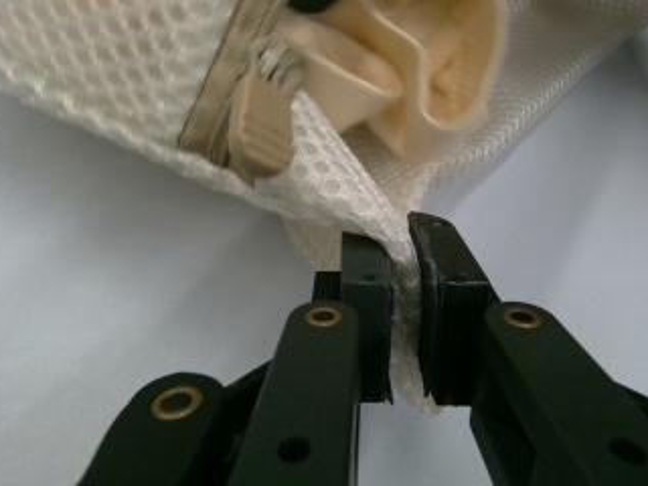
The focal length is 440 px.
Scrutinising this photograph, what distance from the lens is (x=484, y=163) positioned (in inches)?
5.99

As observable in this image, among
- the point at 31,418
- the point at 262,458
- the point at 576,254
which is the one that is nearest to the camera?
the point at 262,458

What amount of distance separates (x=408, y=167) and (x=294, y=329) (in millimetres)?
75

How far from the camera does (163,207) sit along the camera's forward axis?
0.126m

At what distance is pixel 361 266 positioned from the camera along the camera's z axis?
0.081 meters

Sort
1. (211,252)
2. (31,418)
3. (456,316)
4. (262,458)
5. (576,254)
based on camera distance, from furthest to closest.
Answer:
(576,254) > (211,252) > (31,418) > (456,316) > (262,458)

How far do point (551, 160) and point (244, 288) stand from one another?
123 mm

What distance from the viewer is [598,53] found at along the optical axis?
0.608 ft

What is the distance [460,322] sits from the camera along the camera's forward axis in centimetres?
7.5

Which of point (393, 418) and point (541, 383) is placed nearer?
point (541, 383)

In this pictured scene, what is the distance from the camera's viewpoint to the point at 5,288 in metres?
0.111

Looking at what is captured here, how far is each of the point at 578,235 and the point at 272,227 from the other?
10.9cm

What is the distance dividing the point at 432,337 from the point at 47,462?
8.9cm

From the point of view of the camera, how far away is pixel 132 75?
0.298 feet

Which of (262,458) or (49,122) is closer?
(262,458)

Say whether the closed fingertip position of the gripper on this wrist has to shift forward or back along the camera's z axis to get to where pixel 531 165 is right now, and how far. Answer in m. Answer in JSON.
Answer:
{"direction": "forward", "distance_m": 0.046}

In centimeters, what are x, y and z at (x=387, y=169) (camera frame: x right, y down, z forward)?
(1.9, -2.1, 12.6)

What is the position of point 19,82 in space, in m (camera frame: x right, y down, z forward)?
(-0.062, -0.033, 0.093)

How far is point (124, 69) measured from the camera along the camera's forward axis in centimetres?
9.1

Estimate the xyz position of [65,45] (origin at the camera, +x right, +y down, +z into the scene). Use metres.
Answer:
(-0.052, -0.040, 0.092)

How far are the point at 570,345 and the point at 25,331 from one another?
0.117 meters

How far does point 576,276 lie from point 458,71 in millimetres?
79

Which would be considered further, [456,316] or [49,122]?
[49,122]

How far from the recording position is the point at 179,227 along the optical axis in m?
0.125

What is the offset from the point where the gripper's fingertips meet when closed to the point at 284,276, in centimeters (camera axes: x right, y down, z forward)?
(-2.7, 0.2, 0.8)

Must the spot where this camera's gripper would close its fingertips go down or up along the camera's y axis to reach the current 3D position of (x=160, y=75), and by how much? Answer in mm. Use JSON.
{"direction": "up", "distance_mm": 41}

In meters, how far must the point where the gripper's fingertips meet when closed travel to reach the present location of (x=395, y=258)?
0.025
